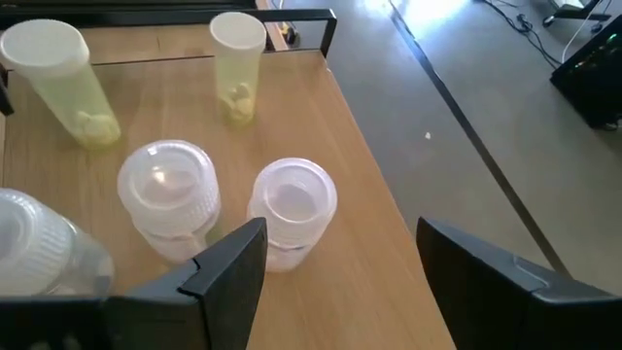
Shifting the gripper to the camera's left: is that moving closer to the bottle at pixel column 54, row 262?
yes
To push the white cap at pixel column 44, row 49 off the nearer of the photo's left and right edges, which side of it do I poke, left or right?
right
